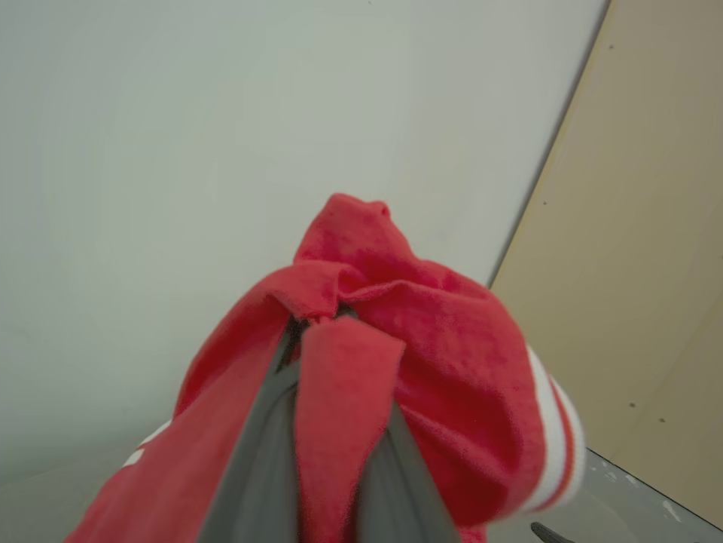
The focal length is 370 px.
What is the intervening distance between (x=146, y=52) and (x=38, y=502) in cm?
46.6

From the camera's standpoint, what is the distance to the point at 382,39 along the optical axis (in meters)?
0.542

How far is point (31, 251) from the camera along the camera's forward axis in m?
0.367

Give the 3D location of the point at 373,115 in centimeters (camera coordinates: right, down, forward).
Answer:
(1.8, -24.8, 58.8)

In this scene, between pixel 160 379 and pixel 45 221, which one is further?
pixel 160 379

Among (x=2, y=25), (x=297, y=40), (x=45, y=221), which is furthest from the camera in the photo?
(x=297, y=40)

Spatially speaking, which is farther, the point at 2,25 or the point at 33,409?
the point at 33,409

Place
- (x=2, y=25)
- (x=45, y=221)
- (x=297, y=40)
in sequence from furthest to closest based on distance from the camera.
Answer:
(x=297, y=40), (x=45, y=221), (x=2, y=25)

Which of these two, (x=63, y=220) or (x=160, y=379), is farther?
(x=160, y=379)

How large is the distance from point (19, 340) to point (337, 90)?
0.532 m

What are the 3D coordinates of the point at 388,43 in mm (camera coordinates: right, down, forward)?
(40, -342, 551)

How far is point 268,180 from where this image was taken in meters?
0.526

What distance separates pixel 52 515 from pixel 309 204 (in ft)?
1.574

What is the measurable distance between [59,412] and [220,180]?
0.396 metres

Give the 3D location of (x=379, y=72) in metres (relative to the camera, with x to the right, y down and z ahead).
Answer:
(0.028, -0.305, 0.565)

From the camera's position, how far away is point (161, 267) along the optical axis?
1.573ft

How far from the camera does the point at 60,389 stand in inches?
17.78

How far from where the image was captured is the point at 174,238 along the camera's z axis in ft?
1.557

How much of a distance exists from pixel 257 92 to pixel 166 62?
116 millimetres

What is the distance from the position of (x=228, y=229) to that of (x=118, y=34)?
0.264 m

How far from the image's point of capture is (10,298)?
370 mm

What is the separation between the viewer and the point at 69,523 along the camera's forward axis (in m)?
0.293

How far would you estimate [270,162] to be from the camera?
0.516 m
